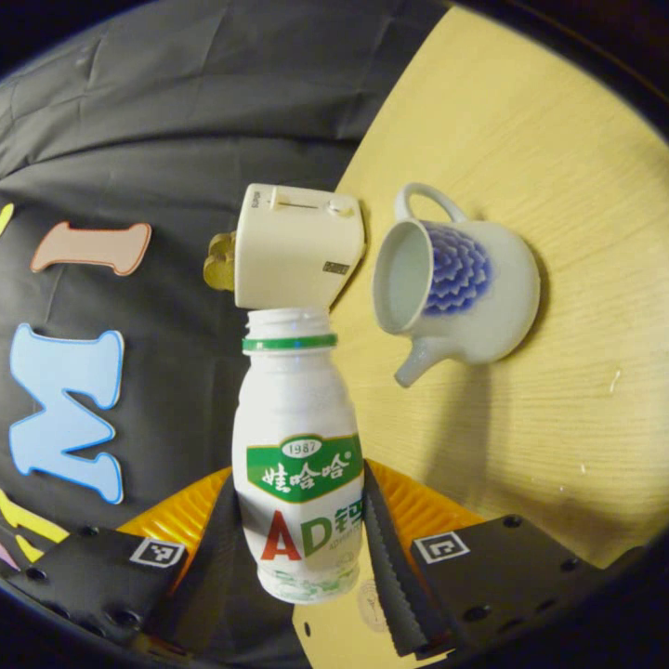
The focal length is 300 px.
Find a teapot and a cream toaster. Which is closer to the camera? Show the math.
Teapot: at (469, 298), depth ~ 10.3 cm
Cream toaster: at (296, 247), depth ~ 34.9 cm
Depths: 10.3 < 34.9
Answer: teapot
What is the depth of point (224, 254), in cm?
42.8
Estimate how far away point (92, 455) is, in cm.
43.7
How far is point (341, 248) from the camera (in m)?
0.351
